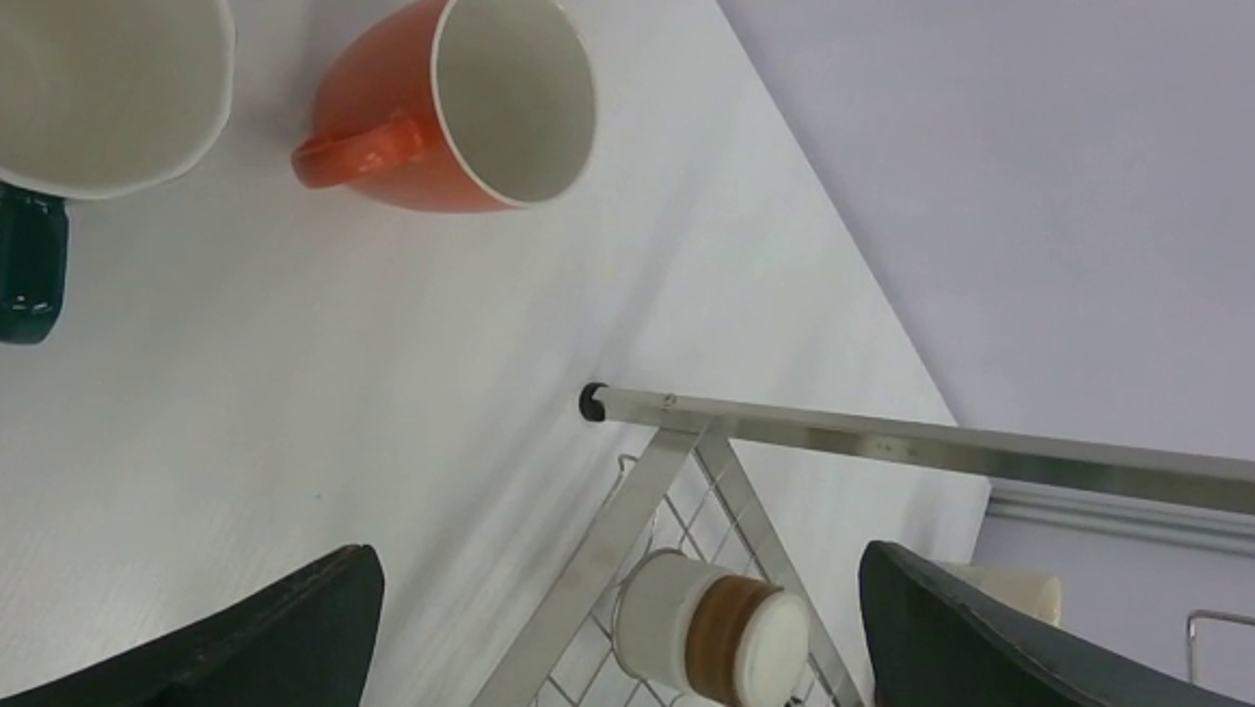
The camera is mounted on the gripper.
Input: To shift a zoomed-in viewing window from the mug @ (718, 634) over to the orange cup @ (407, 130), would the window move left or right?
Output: left
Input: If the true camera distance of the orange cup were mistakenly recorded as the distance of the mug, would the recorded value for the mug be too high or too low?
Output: too low
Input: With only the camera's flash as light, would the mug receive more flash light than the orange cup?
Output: no
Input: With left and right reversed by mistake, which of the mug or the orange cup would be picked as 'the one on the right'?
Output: the orange cup
